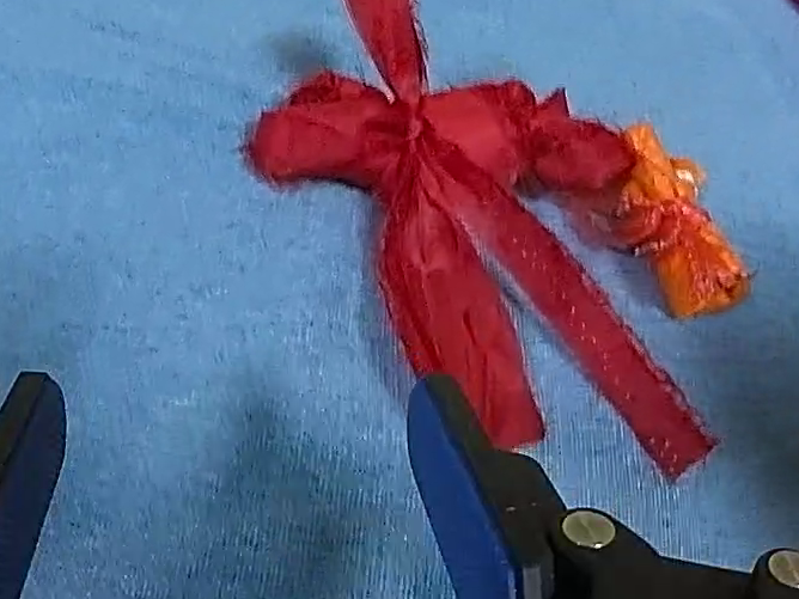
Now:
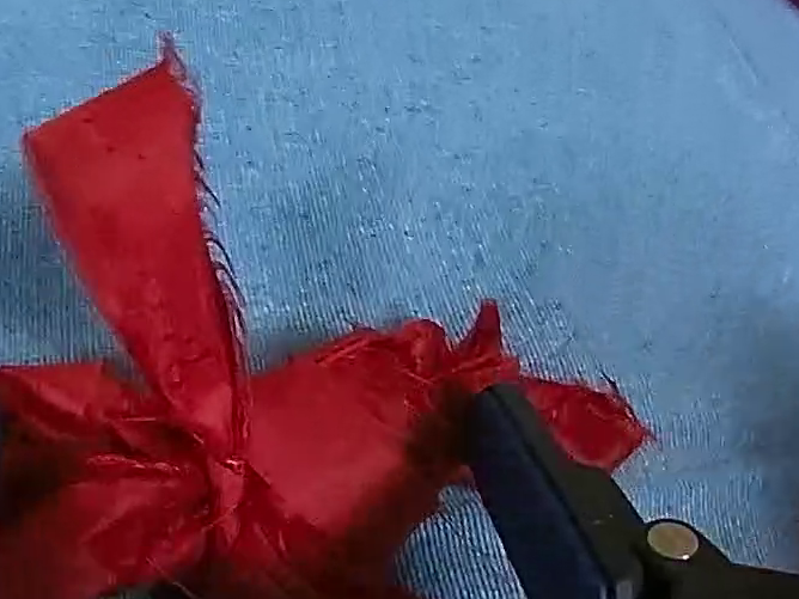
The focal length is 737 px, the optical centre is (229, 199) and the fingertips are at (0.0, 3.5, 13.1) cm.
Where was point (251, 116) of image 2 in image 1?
[449, 35]
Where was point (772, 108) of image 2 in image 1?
[798, 102]
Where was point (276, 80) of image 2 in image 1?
[466, 22]
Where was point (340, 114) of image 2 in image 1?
[501, 46]
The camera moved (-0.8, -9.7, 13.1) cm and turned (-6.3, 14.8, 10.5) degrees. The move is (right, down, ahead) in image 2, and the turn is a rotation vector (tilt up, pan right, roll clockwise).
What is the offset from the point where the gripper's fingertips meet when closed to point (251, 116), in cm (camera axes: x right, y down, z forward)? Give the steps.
In image 1: (449, 35)
Lens distortion: too large to triangulate
Depth by eye: about 18.7 cm
Right of the camera = (x - centre x) * depth / focal length = (251 - 229) * 18.7 / 737 = 0.6 cm
Down from the camera = (y - centre y) * depth / focal length = (116 - 199) * 18.7 / 737 = -2.1 cm
From the fingertips = (right, down, depth) - fingertips = (0.6, -2.1, 18.7) - (0.0, 3.5, 13.1) = (0.6, -5.6, 5.6) cm
Would closing now pinch that exact spot? no
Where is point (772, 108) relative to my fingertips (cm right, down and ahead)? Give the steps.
In image 1: (798, 102)
Lens distortion: too large to triangulate
Depth by eye: about 22.1 cm
Right of the camera: about 20.5 cm
Down from the camera: about -3.5 cm
From the fingertips = (right, down, depth) - fingertips = (20.5, -3.5, 22.1) - (0.0, 3.5, 13.1) = (20.5, -7.0, 9.0) cm
Would closing now pinch that exact spot? no
